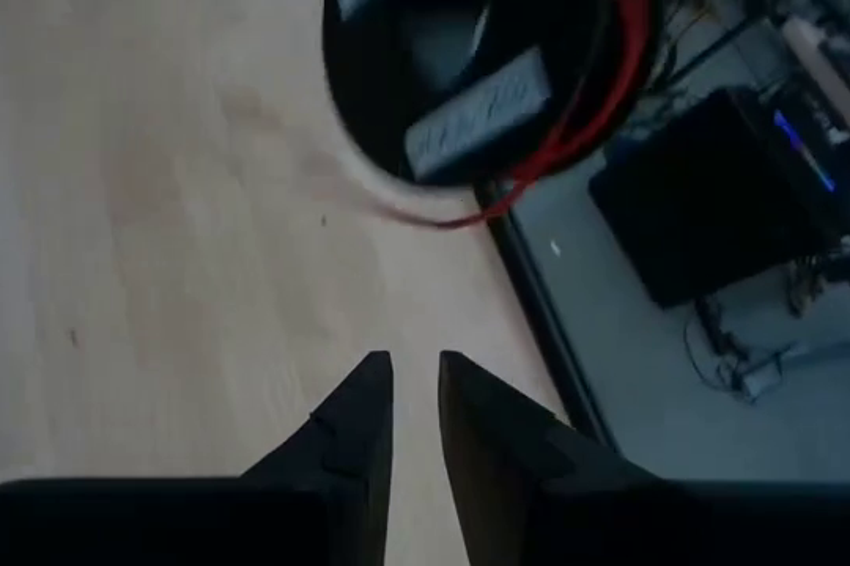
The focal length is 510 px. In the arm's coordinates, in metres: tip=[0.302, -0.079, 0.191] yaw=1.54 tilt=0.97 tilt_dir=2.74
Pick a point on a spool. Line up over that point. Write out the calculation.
Spool: at (457, 95)
Spot straight below the gripper: (208, 490)
Error right in the picture ~ -0.009 m, ignoring height (the point only appears right of the landing spot because of the viewpoint)
Error up in the picture ~ 0.046 m
Picture right, in the arm's axes = (cos(yaw), sin(yaw)) = (cos(1.54), sin(1.54)) = (0.031, 1.000)
Picture up, in the arm's axes = (-sin(yaw), cos(yaw)) = (-1.000, 0.031)
Move = error right * picture right + error up * picture up = -0.009 * (0.031, 1.000) + 0.046 * (-1.000, 0.031) = (-0.046, -0.008) m
New position = tip + move = (0.302, -0.079) + (-0.046, -0.008) = (0.256, -0.087) m
Length of the move = sqrt((-0.046)**2 + (-0.008)**2) = 0.047 m
Lined up already (within 0.02 m)? 0.047 >= 0.02, so no
